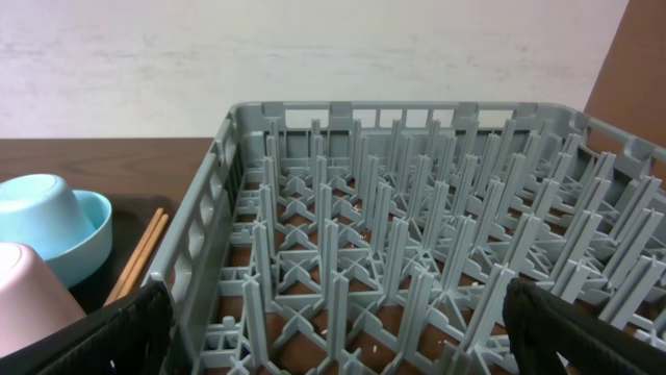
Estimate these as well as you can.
Which is nearer to the camera, would you say: the spot at pixel (142, 260) or the spot at pixel (619, 102)?
1: the spot at pixel (142, 260) 2: the spot at pixel (619, 102)
1: the spot at pixel (142, 260)

The spot at pixel (98, 184) is it farther from camera than the spot at pixel (481, 60)?
1: No 2: Yes
1: No

Give the depth of the spot at pixel (122, 117) relative to the camera.
1: 307 mm 2: 1053 mm 3: 568 mm
3: 568 mm

Estimate depth: the spot at pixel (344, 43).
1: 532 mm 2: 767 mm
1: 532 mm

What is the distance between the camera and the spot at pixel (488, 211)?
1: 600 mm 2: 186 mm 3: 334 mm 4: 1077 mm
3: 334 mm

